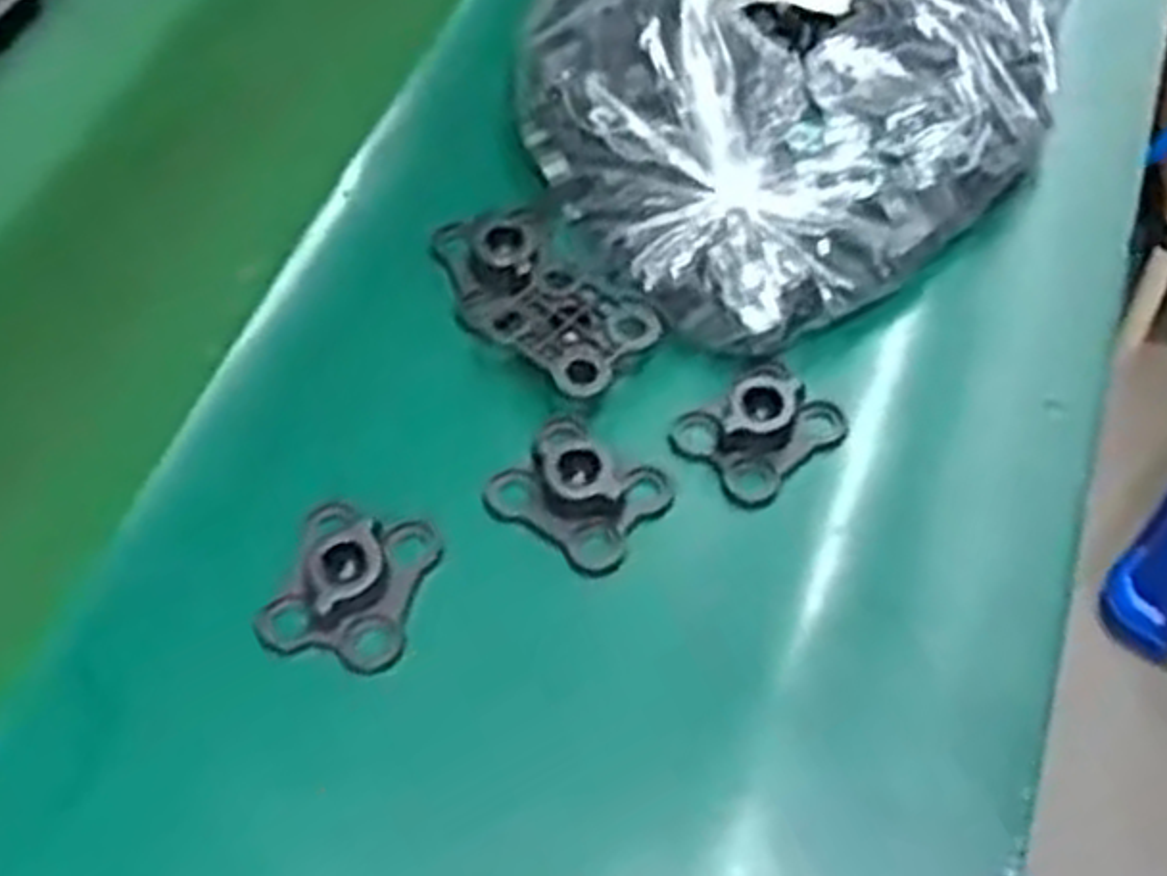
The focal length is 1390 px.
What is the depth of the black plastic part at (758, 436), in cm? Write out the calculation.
Opposite edges: (723, 496), (833, 403)
Real size ≈ 5.7 cm
Size in the image = sqrt((833 - 723)^2 + (496 - 403)^2) = 144 px
Distance from the camera = focal length * real size / size in the image = 1390 * 5.7 / 144 = 55.0 cm
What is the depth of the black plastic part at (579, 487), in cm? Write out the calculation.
Opposite edges: (493, 476), (622, 562)
Real size ≈ 5.8 cm
Size in the image = sqrt((622 - 493)^2 + (562 - 476)^2) = 155 px
Distance from the camera = focal length * real size / size in the image = 1390 * 5.8 / 155 = 52.0 cm
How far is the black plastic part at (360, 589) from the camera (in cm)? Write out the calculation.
Opposite edges: (348, 502), (286, 656)
Real size ≈ 5.9 cm
Size in the image = sqrt((348 - 286)^2 + (656 - 502)^2) = 166 px
Distance from the camera = focal length * real size / size in the image = 1390 * 5.9 / 166 = 49.4 cm
